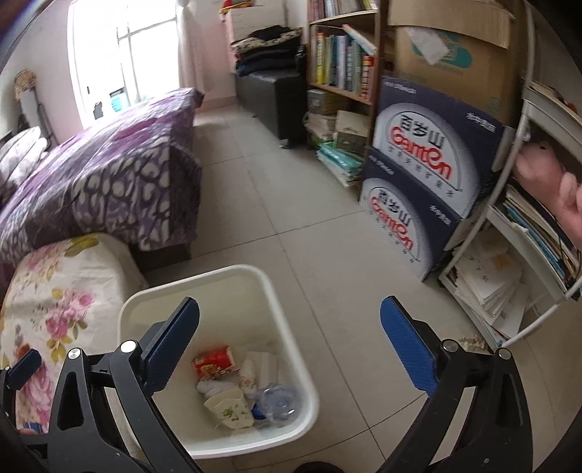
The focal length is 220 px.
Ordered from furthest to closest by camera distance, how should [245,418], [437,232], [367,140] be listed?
[367,140] > [437,232] > [245,418]

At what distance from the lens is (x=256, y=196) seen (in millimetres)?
840

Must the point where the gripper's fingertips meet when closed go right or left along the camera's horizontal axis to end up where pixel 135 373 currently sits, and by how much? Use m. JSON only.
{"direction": "left", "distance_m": 0.052}

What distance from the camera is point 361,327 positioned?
1.605 feet

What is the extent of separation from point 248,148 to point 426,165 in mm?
960

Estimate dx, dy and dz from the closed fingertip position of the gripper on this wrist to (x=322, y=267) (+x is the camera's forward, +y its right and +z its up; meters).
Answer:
(0.483, 0.084, -0.047)

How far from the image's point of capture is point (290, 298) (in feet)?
1.808

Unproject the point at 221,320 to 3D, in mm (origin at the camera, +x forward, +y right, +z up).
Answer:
(335, -113, -135)

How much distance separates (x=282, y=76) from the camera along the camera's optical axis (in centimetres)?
88.9

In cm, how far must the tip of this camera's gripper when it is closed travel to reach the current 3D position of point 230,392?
33.1

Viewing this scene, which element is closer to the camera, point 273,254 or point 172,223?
point 172,223

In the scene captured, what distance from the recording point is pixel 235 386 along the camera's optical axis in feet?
1.187

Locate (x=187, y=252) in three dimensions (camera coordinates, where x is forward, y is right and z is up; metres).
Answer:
(0.614, -0.308, -0.043)

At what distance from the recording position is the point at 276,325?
0.240 m

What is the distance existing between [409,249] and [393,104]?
0.403 metres

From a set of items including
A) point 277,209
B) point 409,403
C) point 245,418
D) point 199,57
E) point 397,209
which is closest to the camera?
point 245,418

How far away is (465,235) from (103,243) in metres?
0.865

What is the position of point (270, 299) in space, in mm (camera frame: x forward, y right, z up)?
(258, -25, -73)

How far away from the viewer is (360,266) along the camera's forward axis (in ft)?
1.999

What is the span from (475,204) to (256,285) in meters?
0.463

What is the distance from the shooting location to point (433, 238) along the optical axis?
480 mm

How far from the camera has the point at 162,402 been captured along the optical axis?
218 millimetres

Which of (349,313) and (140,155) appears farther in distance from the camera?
(349,313)

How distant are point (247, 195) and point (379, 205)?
48.7 cm

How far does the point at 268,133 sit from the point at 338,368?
130.2 cm

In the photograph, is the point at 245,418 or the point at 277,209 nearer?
the point at 245,418

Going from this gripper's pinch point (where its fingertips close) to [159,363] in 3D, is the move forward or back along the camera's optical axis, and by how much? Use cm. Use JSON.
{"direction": "back", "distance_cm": 6.7}
